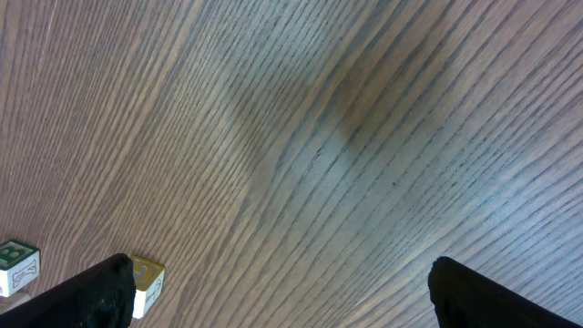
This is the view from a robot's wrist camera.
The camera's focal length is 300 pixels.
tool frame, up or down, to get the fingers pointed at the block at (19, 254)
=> It's down.
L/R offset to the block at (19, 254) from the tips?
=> Maybe 0.239 m to the left.
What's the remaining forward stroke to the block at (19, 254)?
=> 0.128 m along the approach axis.
